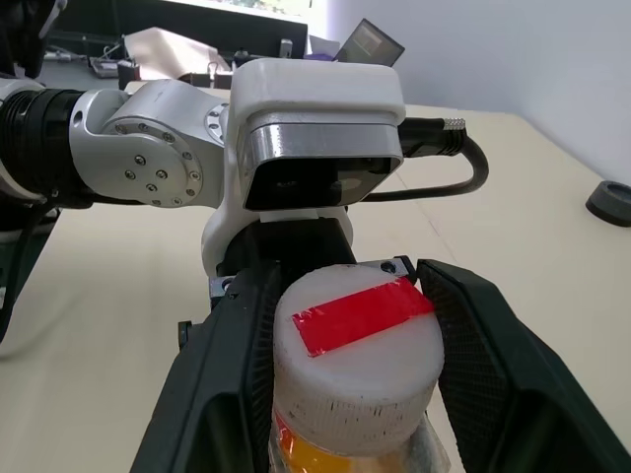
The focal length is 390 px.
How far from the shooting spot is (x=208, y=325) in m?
0.071

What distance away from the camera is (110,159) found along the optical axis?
190 millimetres

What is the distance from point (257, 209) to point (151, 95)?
11.5 cm

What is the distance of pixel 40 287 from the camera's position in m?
0.295

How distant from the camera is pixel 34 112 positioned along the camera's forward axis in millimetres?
189

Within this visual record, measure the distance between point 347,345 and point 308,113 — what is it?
54 mm

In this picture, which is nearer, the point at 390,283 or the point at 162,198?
the point at 390,283

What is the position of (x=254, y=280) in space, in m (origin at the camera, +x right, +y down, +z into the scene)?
(-0.012, 0.009, 0.083)

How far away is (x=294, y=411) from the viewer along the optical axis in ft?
0.264

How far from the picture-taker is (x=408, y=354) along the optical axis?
7.9cm

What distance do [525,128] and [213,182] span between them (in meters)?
0.748

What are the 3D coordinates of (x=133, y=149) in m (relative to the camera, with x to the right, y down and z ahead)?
(-0.085, -0.043, 0.185)

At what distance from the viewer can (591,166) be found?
2.127 ft

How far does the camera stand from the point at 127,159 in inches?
7.45

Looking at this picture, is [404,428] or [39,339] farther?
[39,339]

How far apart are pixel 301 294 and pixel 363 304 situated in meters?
0.014

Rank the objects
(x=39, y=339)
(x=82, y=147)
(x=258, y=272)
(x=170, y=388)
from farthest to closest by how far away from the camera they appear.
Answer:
(x=39, y=339) > (x=82, y=147) > (x=258, y=272) > (x=170, y=388)

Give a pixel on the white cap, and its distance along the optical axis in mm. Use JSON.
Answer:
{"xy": [354, 346], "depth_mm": 79}
